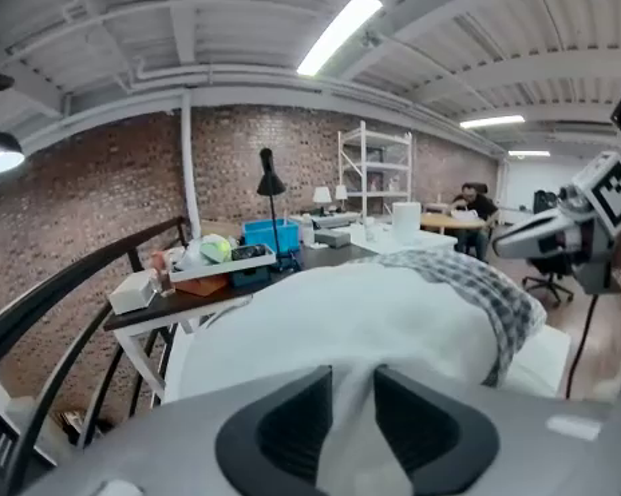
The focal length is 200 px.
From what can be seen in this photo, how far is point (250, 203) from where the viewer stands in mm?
2788

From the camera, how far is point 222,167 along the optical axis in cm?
257.4

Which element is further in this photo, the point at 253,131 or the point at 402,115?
the point at 402,115

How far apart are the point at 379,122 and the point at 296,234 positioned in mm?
3267

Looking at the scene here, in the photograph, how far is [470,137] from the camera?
3.66 metres

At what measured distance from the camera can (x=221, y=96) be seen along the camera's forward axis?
2335 millimetres

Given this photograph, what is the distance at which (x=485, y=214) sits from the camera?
197.7 centimetres

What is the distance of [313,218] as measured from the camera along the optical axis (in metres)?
2.36

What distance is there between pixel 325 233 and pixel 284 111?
243.8 cm

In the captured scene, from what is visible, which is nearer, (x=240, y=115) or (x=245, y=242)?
(x=245, y=242)

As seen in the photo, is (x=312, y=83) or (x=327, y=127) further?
(x=327, y=127)

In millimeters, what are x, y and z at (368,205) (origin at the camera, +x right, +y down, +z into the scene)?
(1007, -771, 3451)

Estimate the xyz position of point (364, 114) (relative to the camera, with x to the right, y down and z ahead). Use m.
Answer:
(0.829, -2.281, 3.044)

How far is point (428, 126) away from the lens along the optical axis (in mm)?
3534

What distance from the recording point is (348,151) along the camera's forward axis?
311.2cm

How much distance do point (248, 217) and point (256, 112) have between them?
4.736ft

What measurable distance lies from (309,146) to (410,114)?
2.12 metres

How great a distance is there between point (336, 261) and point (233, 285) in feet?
1.48

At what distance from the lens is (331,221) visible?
2.36 metres

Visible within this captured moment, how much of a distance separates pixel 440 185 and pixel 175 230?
16.820 feet

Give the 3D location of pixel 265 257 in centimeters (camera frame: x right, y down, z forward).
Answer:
(-16.7, 3.3, 75.7)

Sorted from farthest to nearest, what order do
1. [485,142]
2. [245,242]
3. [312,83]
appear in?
[485,142] → [312,83] → [245,242]

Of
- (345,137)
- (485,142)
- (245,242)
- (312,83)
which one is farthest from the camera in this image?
(485,142)
